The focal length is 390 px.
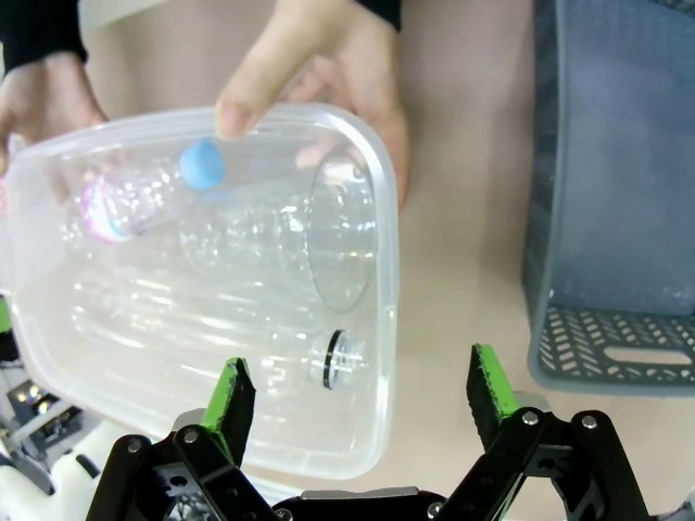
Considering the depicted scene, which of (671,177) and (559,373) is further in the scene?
(671,177)

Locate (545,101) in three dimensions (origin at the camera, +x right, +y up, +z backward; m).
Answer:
(0.130, 0.110, -0.222)

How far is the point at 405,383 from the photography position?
14.83 inches

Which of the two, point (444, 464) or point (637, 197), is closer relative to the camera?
point (637, 197)

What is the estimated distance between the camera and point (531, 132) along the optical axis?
11.13 inches

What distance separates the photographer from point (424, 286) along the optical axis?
1.129 feet

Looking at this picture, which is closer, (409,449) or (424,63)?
(424,63)

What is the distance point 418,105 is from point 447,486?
405 millimetres

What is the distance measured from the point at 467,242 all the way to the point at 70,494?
76.2 centimetres

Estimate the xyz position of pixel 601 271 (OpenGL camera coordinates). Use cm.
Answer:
(22.0, -0.3, -29.4)

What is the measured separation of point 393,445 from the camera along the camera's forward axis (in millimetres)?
404

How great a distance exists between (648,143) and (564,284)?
0.148 meters

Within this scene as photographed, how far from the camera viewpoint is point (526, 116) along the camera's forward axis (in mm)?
281

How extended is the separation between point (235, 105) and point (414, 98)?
0.185 meters

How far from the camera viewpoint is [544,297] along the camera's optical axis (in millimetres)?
197

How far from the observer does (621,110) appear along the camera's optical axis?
0.253 meters

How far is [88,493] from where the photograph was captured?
0.534 metres
